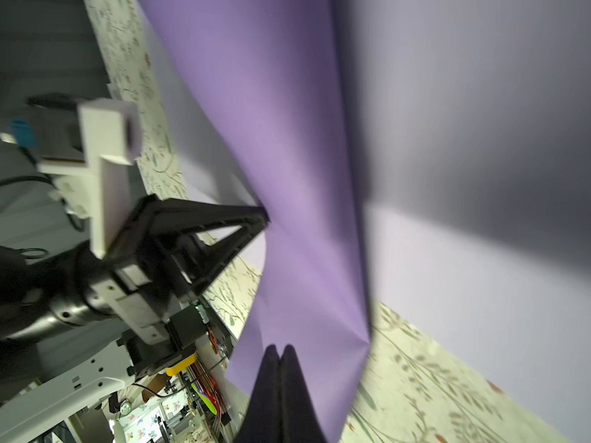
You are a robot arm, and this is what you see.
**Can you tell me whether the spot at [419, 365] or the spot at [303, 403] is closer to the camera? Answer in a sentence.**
Looking at the spot at [419, 365] and the spot at [303, 403], what sits nearer the lens is the spot at [303, 403].

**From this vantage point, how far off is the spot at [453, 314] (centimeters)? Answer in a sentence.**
The distance between the camera and the spot at [453, 314] comes out to 11.2 centimeters.

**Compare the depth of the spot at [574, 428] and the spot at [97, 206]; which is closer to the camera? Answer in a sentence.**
Looking at the spot at [574, 428] and the spot at [97, 206], the camera sits closer to the spot at [574, 428].

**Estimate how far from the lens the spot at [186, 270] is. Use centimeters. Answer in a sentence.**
The distance between the lens and the spot at [186, 270] is 16.4 centimeters.

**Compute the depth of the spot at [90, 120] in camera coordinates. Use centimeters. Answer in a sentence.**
The spot at [90, 120] sits 11.7 centimeters from the camera.

